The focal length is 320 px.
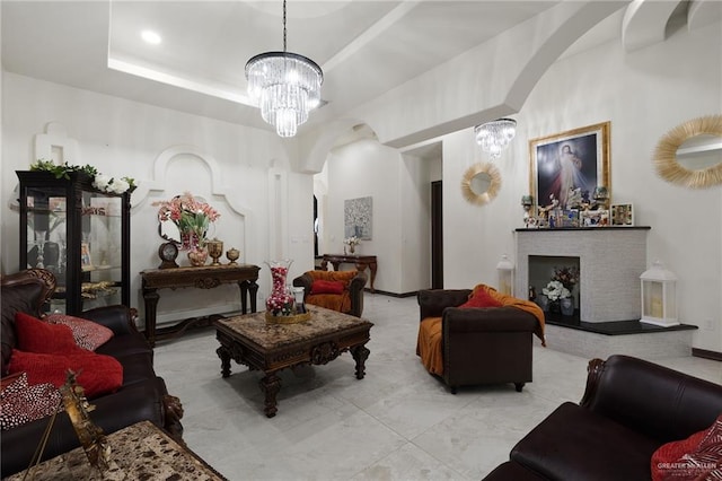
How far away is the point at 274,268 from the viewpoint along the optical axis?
9.66 feet

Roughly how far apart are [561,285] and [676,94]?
2396 mm

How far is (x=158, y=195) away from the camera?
430cm

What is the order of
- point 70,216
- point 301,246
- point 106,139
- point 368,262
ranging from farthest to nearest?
1. point 368,262
2. point 301,246
3. point 106,139
4. point 70,216

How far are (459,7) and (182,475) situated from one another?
3.19 m

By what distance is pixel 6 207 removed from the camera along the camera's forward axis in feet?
10.8

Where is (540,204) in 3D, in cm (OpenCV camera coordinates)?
(250, -49, 446)

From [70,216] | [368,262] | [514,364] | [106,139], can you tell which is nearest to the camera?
[514,364]

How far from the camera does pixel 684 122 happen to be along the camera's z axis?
11.2ft

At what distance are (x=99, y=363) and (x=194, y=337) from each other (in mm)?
2642

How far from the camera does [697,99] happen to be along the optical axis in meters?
3.35

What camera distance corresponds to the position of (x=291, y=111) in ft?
8.84

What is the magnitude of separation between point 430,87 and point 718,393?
3.15m

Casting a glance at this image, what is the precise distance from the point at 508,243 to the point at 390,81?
288cm

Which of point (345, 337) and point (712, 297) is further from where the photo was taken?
point (712, 297)

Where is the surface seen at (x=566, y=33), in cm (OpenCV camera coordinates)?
(158, -158, 245)

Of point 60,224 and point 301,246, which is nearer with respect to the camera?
point 60,224

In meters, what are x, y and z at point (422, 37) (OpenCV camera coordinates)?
(0.55, -1.81, 2.86)

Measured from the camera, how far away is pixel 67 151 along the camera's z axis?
363 centimetres

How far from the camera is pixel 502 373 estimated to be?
2568mm

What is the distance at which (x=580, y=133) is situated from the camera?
4.12 m

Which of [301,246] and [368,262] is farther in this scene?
[368,262]

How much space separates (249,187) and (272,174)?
44 cm
